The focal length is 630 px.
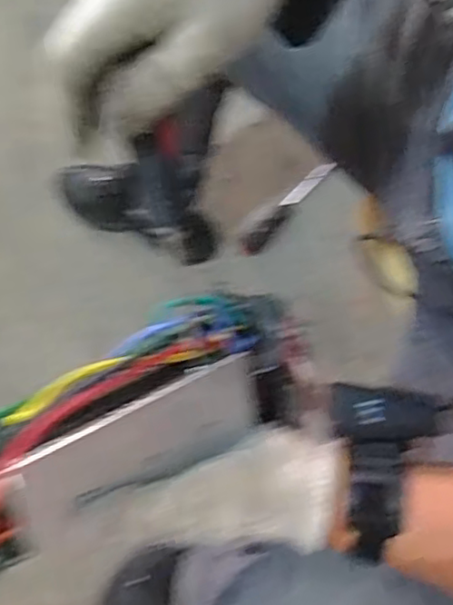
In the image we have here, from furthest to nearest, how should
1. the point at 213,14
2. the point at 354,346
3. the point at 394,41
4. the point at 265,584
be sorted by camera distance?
the point at 354,346
the point at 394,41
the point at 265,584
the point at 213,14

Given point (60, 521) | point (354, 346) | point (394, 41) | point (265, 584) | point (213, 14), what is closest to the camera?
point (213, 14)

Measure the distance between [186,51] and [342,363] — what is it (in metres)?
0.732

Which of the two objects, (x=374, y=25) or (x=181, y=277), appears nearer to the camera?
(x=374, y=25)

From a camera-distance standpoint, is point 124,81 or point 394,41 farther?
point 394,41

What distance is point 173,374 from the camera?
41.6 cm

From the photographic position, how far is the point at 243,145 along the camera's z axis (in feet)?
3.148

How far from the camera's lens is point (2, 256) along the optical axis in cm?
99.3

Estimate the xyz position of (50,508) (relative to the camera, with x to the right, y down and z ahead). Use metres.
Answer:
(-0.096, 0.111, 0.359)

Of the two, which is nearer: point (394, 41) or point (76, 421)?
point (76, 421)

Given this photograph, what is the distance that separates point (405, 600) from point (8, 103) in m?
0.960

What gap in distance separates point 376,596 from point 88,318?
69.7cm

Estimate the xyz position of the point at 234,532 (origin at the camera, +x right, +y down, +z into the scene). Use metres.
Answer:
(0.005, 0.133, 0.379)

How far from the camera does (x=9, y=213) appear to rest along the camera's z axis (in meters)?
1.040

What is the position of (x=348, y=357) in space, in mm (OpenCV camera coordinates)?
(188, 84, 970)

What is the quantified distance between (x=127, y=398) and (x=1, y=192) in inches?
29.36

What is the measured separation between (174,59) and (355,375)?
2.417 feet

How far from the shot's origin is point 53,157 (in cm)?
103.4

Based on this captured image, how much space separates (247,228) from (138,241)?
0.172 metres

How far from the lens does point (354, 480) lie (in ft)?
1.261

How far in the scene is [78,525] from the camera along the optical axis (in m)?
0.361

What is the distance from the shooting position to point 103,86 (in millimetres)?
303

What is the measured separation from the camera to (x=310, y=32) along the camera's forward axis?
14.67 inches
